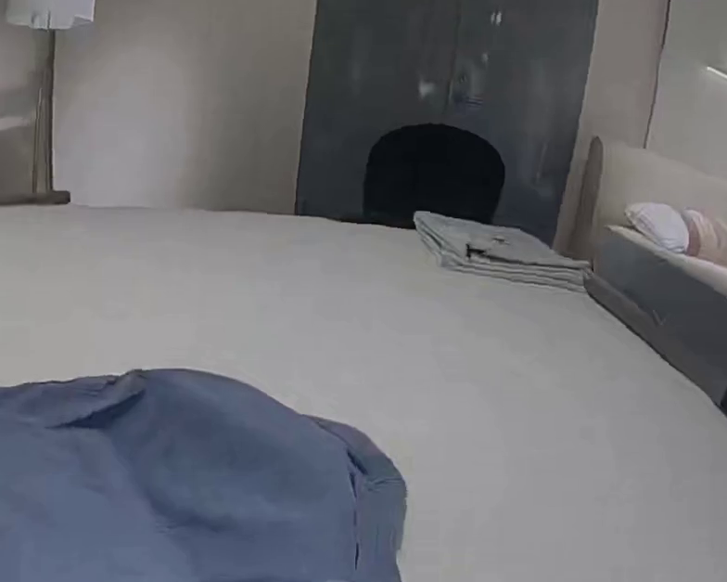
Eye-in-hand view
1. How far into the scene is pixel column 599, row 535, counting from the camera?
0.32m from the camera.
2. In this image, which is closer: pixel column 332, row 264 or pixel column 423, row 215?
Pixel column 332, row 264 is closer to the camera.
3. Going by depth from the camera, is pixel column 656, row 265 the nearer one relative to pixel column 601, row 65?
yes
